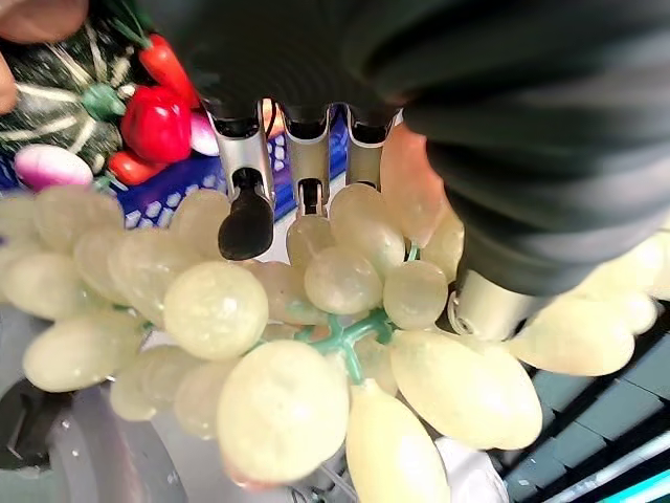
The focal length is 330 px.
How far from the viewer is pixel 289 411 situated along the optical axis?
83 mm

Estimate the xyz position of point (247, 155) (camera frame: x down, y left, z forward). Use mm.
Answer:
(-42, 33, 117)

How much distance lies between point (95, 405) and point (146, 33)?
1.227 feet

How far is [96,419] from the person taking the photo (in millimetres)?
281

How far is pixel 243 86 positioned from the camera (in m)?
0.072

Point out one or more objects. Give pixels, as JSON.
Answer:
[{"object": "green stem", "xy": [340, 332]}]

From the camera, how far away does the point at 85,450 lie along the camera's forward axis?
0.270 metres

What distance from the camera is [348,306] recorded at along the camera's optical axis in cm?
9.7

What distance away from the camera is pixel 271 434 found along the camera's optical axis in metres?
0.080

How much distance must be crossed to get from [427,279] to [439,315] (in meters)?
0.011

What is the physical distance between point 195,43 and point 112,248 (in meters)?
0.064

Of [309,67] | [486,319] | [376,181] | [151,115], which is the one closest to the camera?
[309,67]

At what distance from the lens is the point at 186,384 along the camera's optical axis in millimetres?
96

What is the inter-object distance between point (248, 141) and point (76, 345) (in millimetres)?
83

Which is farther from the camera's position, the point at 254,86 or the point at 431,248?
the point at 431,248

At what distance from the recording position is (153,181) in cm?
43.8

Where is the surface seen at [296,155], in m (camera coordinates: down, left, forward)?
(-0.050, 0.019, 0.141)

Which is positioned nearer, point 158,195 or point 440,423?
point 440,423
